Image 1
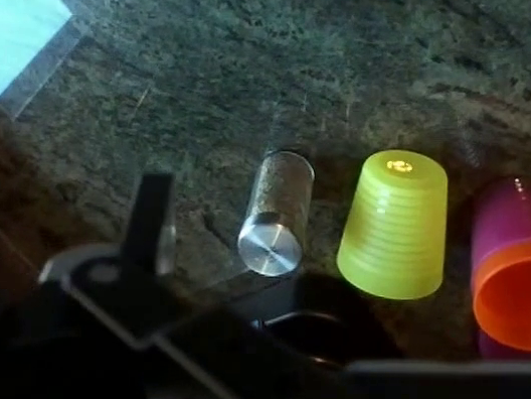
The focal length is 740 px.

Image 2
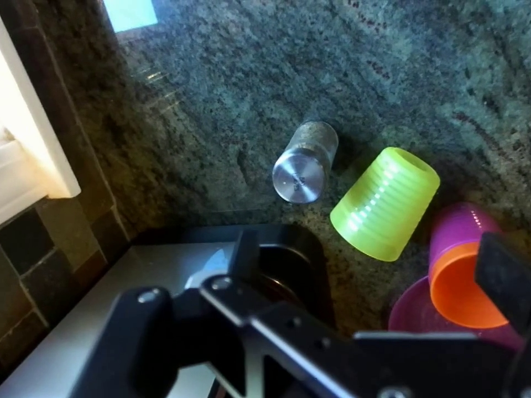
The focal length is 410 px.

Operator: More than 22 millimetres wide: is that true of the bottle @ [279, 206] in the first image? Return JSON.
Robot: {"answer": true}
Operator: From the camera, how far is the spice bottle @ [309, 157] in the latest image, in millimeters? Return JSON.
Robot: {"answer_mm": 316}
